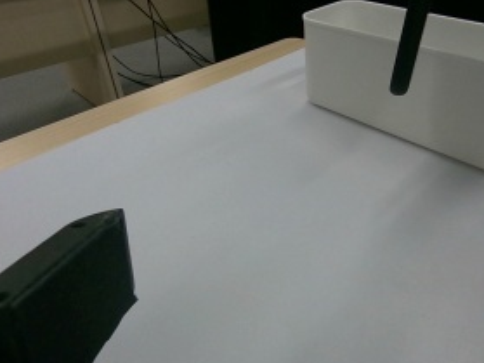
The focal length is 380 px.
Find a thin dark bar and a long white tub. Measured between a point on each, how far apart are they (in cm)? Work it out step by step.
Thin dark bar: pixel (408, 39), depth ≈ 21.5 cm
Long white tub: pixel (472, 91), depth ≈ 30.1 cm
Offset in the image plane ≈ 8.1 cm
Depth offset = 30.1 − 21.5 = 8.6 cm
Total distance = √(offset in the image plane² + depth offset²) = √(8.1² + 8.6²) = 11.8 cm
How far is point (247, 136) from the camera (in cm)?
38.4
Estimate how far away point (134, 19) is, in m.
1.559
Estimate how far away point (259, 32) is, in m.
1.472
